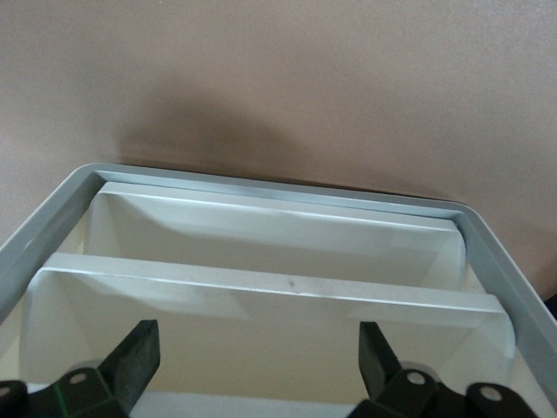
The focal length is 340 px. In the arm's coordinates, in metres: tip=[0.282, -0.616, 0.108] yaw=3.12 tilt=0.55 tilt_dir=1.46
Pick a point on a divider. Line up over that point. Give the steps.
Divider: pixel (260, 292)
Spot straight below the gripper: (264, 304)
Offset right in the picture ≈ -0.001 m
Offset up in the picture ≈ 0.010 m
Picture right, in the arm's axes = (cos(yaw), sin(yaw)) = (cos(3.12), sin(3.12)) = (-1.000, 0.022)
Picture up, in the arm's axes = (-sin(yaw), cos(yaw)) = (-0.022, -1.000)
Move = offset right * picture right + offset up * picture up = -0.001 * (-1.000, 0.022) + 0.010 * (-0.022, -1.000) = (0.001, -0.010) m
Target = tip + move = (0.282, -0.616) + (0.001, -0.010) = (0.283, -0.626) m
Distance to move = sqrt(0.001^2 + (-0.010)^2) = 0.010 m
Lined up to begin with (within 0.02 m)? 0.010 < 0.02, so yes
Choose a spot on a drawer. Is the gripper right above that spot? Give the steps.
Drawer: pixel (260, 185)
Spot straight below the gripper: (264, 304)
Offset right in the picture ≈ -0.009 m
Offset up in the picture ≈ 0.022 m
Picture right, in the arm's axes = (cos(yaw), sin(yaw)) = (cos(3.12), sin(3.12)) = (-1.000, 0.022)
Picture up, in the arm's axes = (-sin(yaw), cos(yaw)) = (-0.022, -1.000)
Move = offset right * picture right + offset up * picture up = -0.009 * (-1.000, 0.022) + 0.022 * (-0.022, -1.000) = (0.009, -0.022) m
Target = tip + move = (0.282, -0.616) + (0.009, -0.022) = (0.291, -0.638) m
Distance to move = sqrt(0.009^2 + (-0.022)^2) = 0.024 m
Lined up (within 0.02 m)? 0.024 >= 0.02, so no
